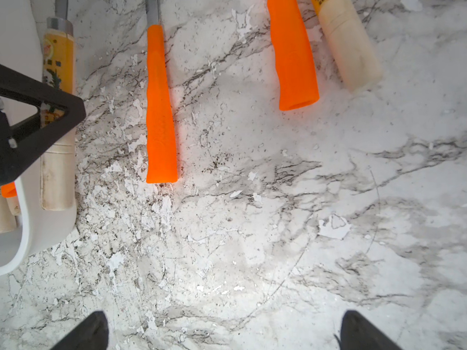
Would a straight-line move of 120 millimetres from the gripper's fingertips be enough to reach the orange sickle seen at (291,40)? No.
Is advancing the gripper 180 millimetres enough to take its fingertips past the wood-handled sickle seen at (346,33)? Yes.
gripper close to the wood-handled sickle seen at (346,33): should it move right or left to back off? Left.
